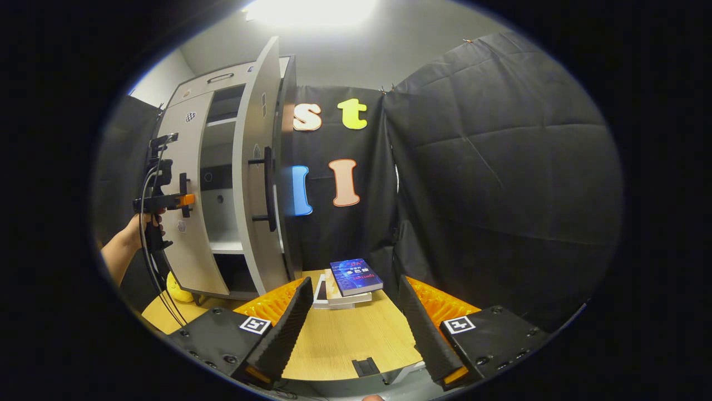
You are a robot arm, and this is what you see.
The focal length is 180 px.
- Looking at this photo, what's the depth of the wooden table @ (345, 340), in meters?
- The wooden table @ (345, 340) is at a depth of 0.188 m.
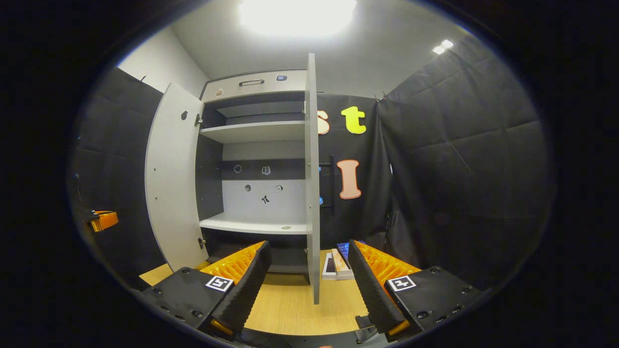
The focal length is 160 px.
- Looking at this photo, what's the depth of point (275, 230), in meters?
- Point (275, 230) is at a depth of 0.237 m.
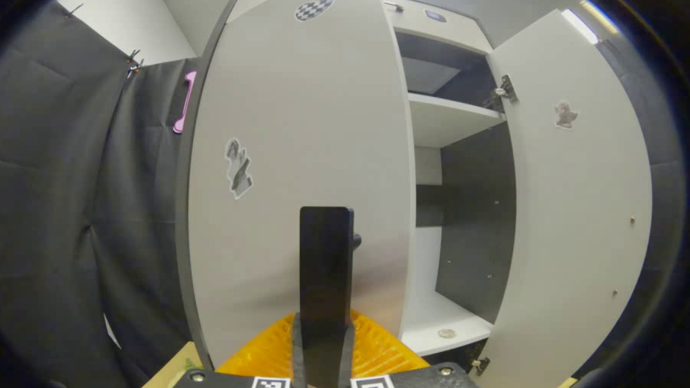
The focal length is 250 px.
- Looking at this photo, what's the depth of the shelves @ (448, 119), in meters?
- The shelves @ (448, 119) is at a depth of 0.400 m.
